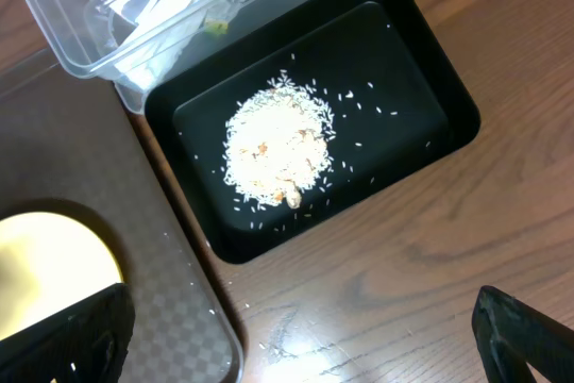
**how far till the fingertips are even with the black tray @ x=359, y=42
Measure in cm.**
~31.1 centimeters.

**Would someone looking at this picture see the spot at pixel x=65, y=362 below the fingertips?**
Yes.

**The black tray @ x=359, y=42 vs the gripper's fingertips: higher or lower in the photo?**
Higher.

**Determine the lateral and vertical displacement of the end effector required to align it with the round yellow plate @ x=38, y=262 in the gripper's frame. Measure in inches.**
11.0 inches left; 5.9 inches down.

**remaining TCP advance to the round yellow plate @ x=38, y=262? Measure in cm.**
~22.5 centimeters.

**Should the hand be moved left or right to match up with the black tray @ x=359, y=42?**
Right.

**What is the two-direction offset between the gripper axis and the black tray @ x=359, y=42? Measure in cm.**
6.0 centimeters right; 6.3 centimeters up.

